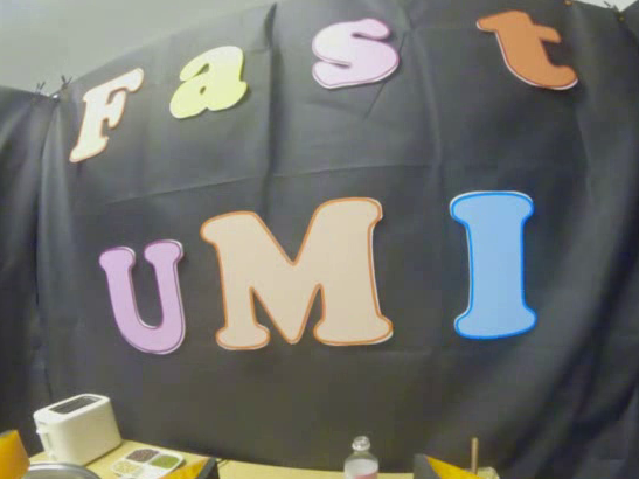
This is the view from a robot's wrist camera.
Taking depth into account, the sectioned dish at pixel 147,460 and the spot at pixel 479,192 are 101.1 centimeters apart.
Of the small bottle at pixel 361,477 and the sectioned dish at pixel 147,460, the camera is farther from the sectioned dish.
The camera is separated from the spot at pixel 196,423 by 77.4 centimeters.
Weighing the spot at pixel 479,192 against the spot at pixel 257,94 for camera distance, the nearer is the spot at pixel 479,192.
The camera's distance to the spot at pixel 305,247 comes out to 71.5 centimeters.
